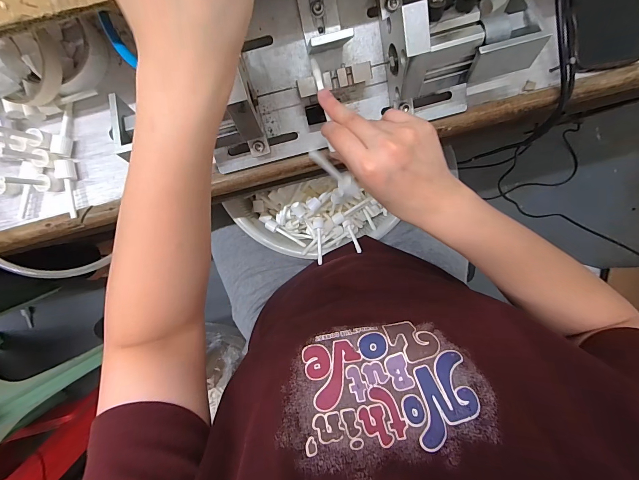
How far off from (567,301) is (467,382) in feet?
0.46

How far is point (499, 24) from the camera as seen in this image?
0.912ft

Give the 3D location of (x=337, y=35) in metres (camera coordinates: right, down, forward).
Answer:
(0.015, -0.166, 0.257)

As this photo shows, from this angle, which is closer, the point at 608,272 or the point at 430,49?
the point at 430,49

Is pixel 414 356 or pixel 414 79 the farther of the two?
pixel 414 79

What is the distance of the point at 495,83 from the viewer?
359 mm

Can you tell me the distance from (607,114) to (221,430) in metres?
1.50

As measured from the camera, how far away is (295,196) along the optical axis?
0.53 m

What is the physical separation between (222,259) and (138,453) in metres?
0.41

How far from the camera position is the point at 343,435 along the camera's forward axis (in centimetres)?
19.9

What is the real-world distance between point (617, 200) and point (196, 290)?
4.967 ft

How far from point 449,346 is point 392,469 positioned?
8.9cm

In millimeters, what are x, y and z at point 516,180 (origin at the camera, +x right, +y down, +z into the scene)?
(681, -207, 1096)

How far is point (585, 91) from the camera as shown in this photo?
14.05 inches

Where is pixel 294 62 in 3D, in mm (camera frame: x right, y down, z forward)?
(-25, -176, 314)

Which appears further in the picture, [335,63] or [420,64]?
[335,63]

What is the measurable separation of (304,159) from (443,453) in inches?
11.34

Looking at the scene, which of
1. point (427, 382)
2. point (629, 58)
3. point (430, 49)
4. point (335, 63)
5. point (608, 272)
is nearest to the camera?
point (427, 382)

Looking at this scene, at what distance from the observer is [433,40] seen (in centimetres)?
26.3

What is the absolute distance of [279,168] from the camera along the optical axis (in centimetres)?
35.9

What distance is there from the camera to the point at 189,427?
20.6 cm

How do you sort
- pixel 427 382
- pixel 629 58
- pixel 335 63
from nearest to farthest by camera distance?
pixel 427 382
pixel 335 63
pixel 629 58

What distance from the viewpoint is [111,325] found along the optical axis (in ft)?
0.76
